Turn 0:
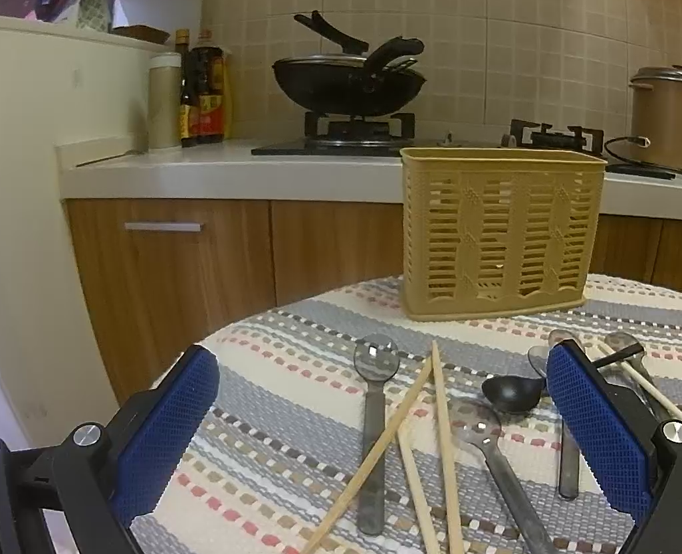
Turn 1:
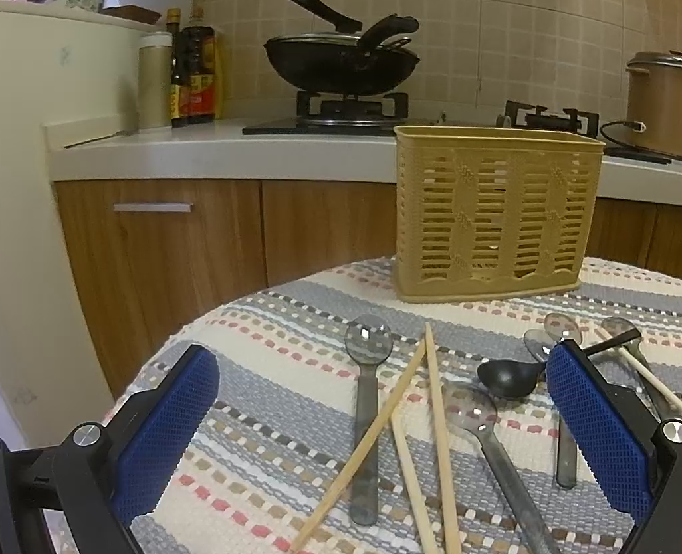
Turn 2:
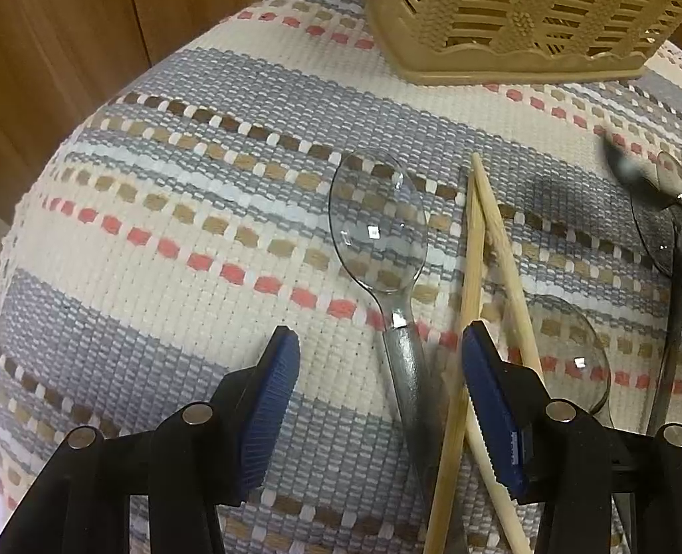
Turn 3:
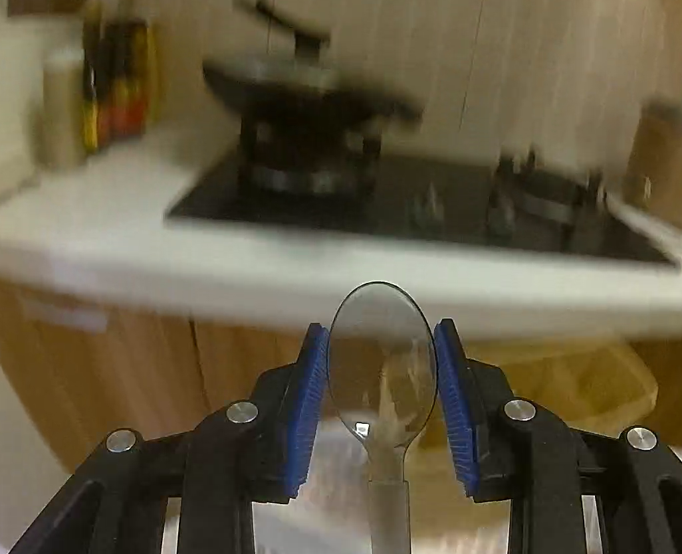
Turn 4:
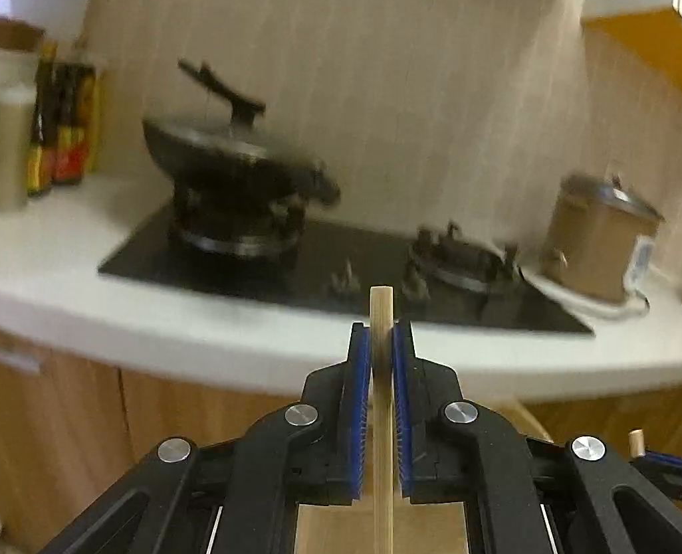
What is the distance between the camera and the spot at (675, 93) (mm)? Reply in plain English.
By my estimate, the spot at (675, 93) is 921 millimeters from the camera.
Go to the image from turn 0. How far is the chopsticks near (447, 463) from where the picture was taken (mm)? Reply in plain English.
The estimated depth of the chopsticks near (447, 463) from the camera is 205 millimeters.
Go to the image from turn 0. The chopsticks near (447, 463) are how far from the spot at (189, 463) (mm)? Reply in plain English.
Going straight from the spot at (189, 463) to the chopsticks near (447, 463) covers 148 millimeters.
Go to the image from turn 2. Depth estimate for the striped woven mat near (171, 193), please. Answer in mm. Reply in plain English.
The range from the camera to the striped woven mat near (171, 193) is 143 millimeters.
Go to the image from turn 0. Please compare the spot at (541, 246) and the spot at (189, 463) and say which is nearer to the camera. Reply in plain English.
When the spot at (541, 246) and the spot at (189, 463) are compared by distance to the camera, the closer is the spot at (189, 463).
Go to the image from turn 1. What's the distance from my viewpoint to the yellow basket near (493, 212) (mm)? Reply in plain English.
Along the camera's viewing axis, the yellow basket near (493, 212) is 312 millimeters out.
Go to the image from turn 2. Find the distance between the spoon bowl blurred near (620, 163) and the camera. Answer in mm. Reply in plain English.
Relative to the camera, the spoon bowl blurred near (620, 163) sits at a depth of 165 millimeters.
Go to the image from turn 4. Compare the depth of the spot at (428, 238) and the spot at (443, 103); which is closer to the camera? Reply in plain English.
Weighing the spot at (428, 238) against the spot at (443, 103) for camera distance, the nearer is the spot at (428, 238).
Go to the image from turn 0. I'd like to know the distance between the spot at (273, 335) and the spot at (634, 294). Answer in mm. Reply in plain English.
The Euclidean distance from the spot at (273, 335) to the spot at (634, 294) measures 369 millimeters.
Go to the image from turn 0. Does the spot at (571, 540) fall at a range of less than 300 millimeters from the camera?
yes
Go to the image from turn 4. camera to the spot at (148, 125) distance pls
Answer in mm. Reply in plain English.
By my estimate, the spot at (148, 125) is 504 millimeters from the camera.
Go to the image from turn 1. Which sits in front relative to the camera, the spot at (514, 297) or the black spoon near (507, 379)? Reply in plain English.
Comparing the spot at (514, 297) and the black spoon near (507, 379), the smaller distance from the camera belongs to the black spoon near (507, 379).
